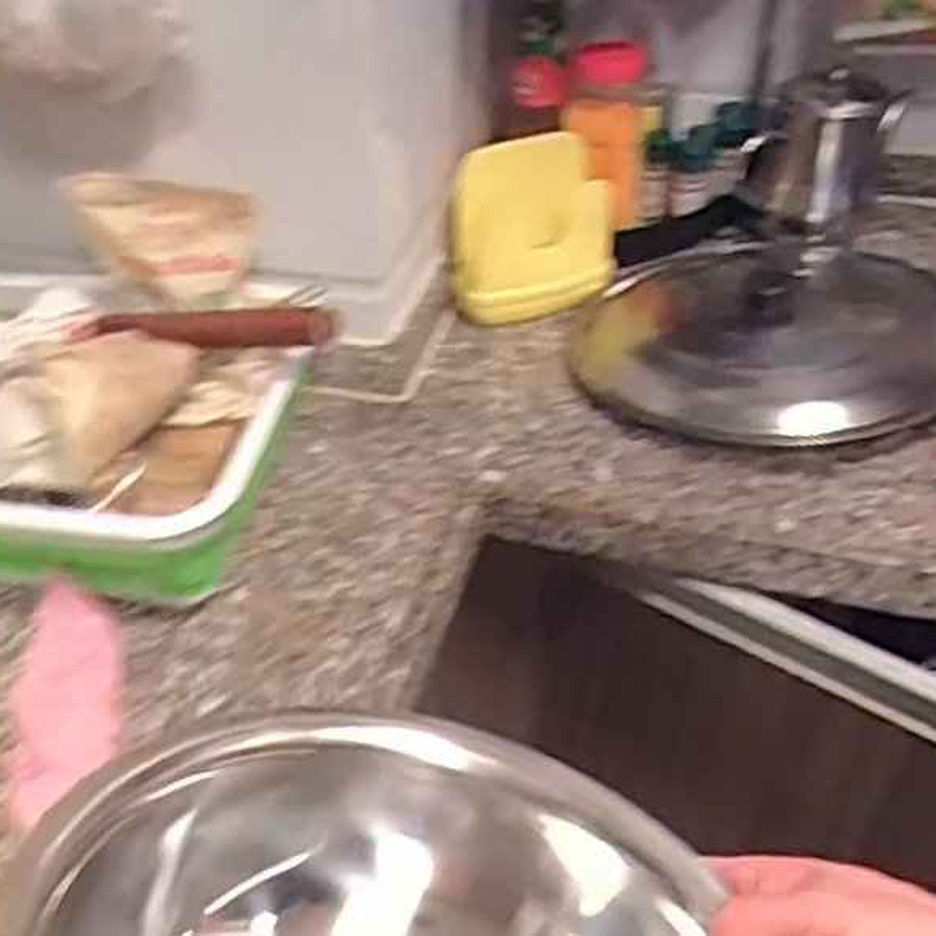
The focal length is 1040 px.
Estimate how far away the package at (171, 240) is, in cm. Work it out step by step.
Opposite edges: (60, 187), (257, 215)
Physical span ≈ 15.2 cm
Span in the image = √((257 - 60)² + (215 - 187)²) = 199 px
Depth = focal length · physical span / span in the image = 1040 · 15.2 / 199 = 79.4 cm
